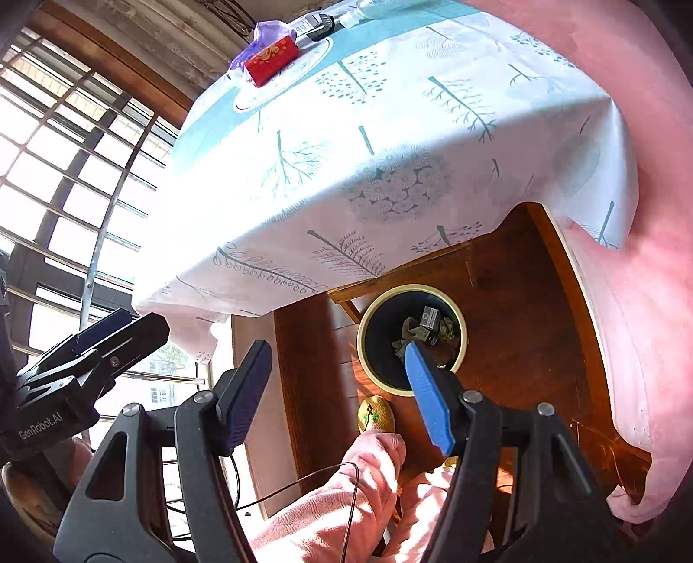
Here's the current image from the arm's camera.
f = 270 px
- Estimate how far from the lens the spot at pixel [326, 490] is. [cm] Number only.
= 38.1
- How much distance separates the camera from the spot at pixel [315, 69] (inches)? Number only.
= 11.0
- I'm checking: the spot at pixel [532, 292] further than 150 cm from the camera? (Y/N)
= N
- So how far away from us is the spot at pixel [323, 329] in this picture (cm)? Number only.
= 91.6
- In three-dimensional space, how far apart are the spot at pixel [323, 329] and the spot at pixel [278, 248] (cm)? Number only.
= 71.0
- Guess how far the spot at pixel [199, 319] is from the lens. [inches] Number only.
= 16.9
